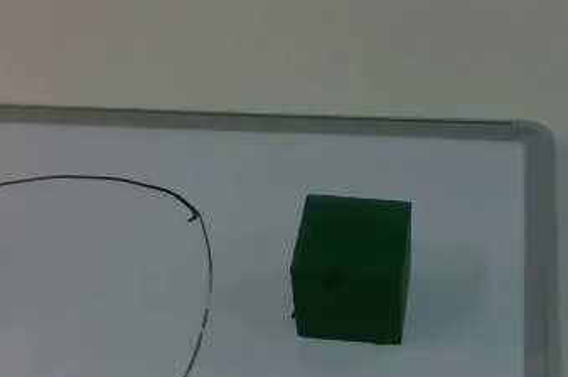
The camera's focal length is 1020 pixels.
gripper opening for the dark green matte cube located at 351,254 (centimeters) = 5.1
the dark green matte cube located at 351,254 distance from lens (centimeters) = 45.3
